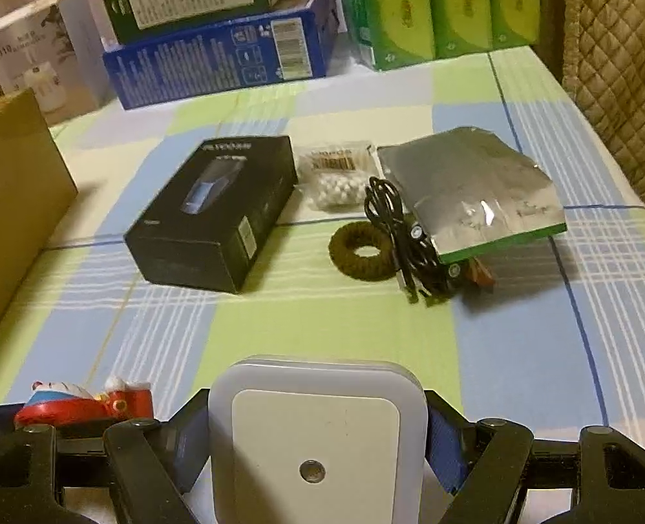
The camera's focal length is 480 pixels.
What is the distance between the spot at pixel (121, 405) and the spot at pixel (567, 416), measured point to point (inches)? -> They're about 8.4 in apart.
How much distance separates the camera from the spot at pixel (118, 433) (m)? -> I'd estimate 0.088 m.
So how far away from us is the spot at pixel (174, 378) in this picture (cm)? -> I'd say 27.2 cm.
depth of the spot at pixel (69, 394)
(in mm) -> It's about 180 mm away.
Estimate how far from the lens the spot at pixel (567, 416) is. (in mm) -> About 211 mm from the camera.
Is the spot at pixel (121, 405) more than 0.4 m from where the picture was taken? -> No
